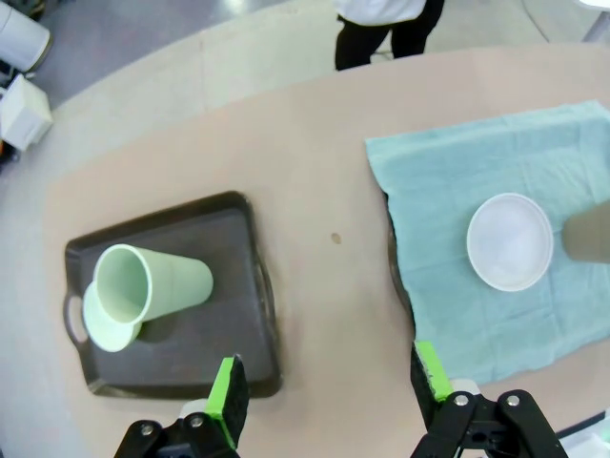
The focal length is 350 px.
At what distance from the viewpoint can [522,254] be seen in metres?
0.384

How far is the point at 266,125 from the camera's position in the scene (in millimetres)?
482

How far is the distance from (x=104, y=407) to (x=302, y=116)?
0.562 metres

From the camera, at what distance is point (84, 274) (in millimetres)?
482

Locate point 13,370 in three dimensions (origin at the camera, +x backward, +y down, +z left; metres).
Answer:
(-1.310, 0.733, 1.557)

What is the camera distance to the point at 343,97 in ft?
1.564

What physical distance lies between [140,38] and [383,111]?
1613 mm

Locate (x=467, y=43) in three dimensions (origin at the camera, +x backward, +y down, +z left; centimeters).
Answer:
(-121.4, -83.2, -72.5)

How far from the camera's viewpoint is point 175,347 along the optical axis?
456 mm

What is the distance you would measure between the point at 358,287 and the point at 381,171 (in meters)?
0.156

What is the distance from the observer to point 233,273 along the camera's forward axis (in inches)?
18.22

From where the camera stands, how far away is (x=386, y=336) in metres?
0.437

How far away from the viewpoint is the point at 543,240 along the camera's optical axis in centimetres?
37.8

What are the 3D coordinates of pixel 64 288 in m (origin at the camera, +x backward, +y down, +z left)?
(-0.483, 0.088, 0.395)

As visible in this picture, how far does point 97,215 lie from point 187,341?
0.248 metres

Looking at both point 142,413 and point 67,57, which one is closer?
point 142,413

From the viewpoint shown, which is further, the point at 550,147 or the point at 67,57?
the point at 67,57

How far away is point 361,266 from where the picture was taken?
0.448 meters

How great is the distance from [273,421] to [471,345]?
0.959 ft

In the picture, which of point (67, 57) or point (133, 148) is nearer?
point (133, 148)
